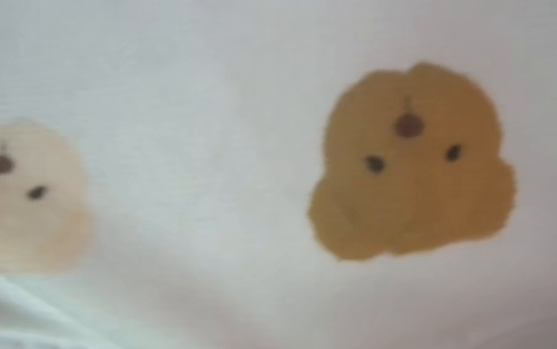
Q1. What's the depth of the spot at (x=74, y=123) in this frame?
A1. About 9.0 centimeters.

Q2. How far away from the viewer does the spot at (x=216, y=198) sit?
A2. About 8.4 centimeters.

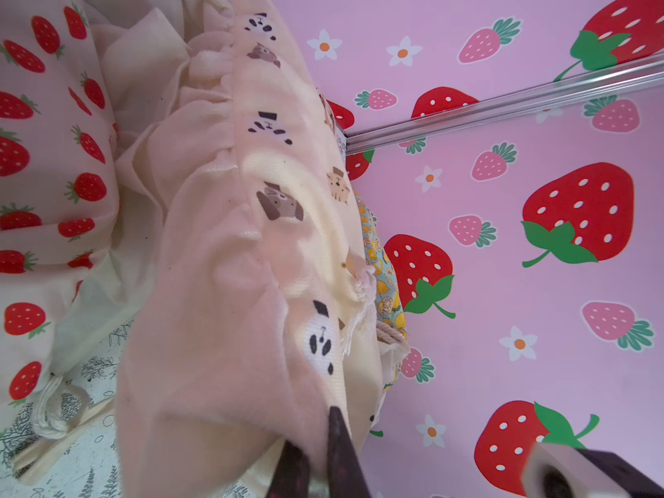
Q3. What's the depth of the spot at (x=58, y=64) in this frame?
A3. About 15.9 centimeters.

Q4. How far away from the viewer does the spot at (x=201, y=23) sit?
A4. About 22.1 centimeters.

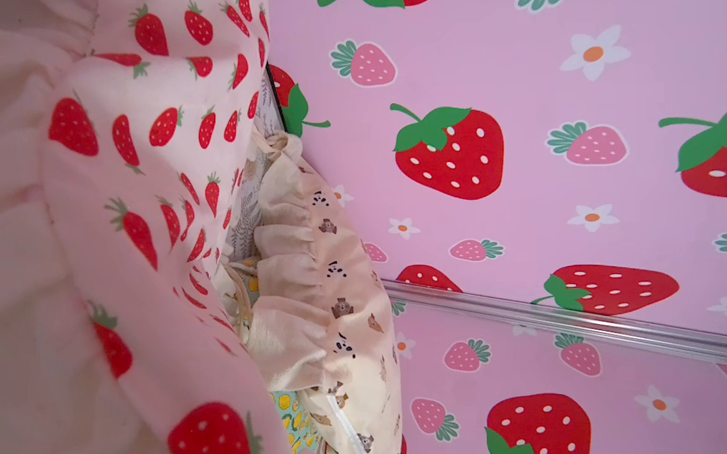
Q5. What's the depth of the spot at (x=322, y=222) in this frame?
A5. About 62.5 centimeters.

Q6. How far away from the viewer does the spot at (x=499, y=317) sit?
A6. About 97.1 centimeters.

